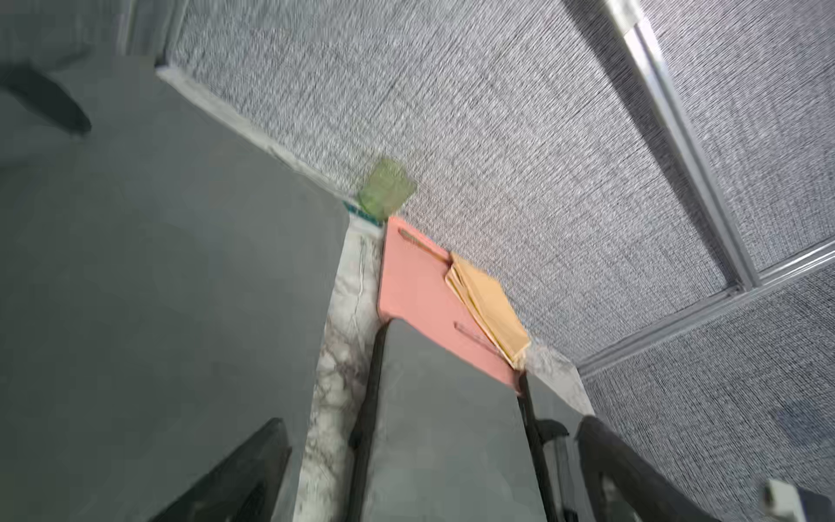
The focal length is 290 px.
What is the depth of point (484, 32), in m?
0.447
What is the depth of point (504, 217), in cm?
63.5
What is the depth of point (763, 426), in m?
0.610
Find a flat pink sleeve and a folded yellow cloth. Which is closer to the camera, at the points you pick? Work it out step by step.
Flat pink sleeve: pixel (416, 289), depth: about 51.4 cm
Folded yellow cloth: pixel (488, 307), depth: about 62.9 cm
Compare the depths: 51.4 < 62.9
Closer: flat pink sleeve
